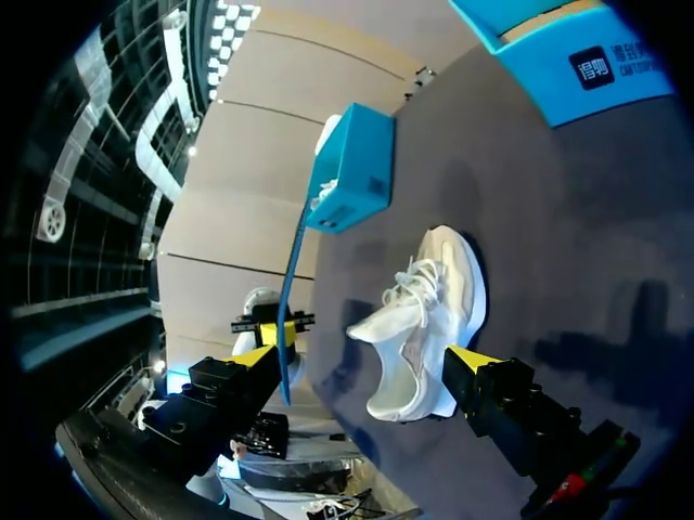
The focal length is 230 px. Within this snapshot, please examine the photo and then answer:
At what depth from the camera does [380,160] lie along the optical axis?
1.767ft

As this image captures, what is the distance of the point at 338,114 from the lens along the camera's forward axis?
1.82m

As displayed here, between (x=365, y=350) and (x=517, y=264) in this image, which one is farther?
(x=365, y=350)

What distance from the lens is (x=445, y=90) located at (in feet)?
1.28

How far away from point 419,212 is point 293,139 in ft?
5.92

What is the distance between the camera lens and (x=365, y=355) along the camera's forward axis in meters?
0.53

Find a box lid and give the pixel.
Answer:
(291, 286)

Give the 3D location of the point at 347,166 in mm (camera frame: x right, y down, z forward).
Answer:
(-34, -233, 495)

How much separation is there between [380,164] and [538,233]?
1.396 ft

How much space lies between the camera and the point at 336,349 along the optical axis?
691 mm

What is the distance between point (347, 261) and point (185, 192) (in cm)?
169.0

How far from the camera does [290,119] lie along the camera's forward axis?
5.458ft

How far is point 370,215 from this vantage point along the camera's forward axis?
623 mm

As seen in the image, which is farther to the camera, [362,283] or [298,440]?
[298,440]

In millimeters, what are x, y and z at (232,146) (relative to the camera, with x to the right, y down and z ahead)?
(-1104, -1020, 1521)

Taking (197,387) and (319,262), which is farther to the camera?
(319,262)

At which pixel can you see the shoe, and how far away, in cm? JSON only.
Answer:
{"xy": [423, 326], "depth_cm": 24.6}

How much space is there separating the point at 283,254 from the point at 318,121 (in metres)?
1.26

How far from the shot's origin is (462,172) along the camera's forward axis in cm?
33.9
